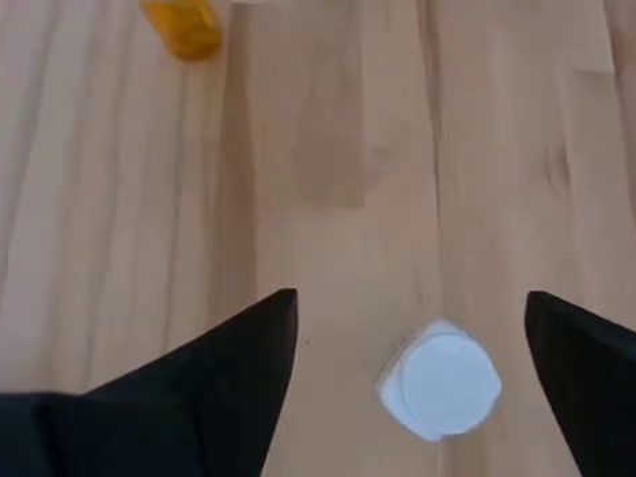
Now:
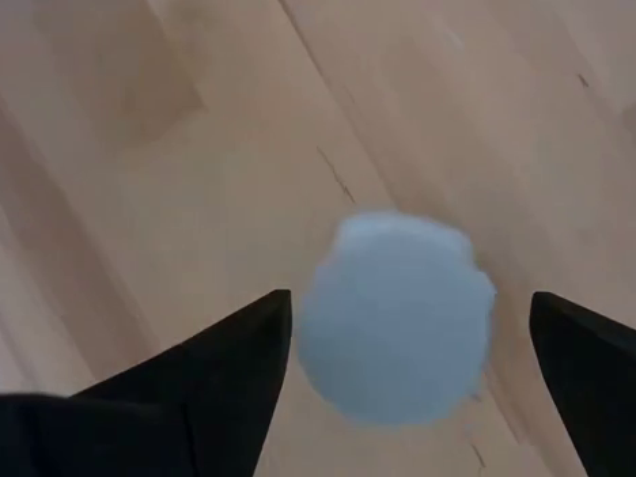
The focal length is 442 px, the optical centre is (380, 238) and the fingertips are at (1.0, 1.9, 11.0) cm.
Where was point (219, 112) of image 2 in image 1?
[371, 215]
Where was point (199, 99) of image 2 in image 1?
[363, 202]
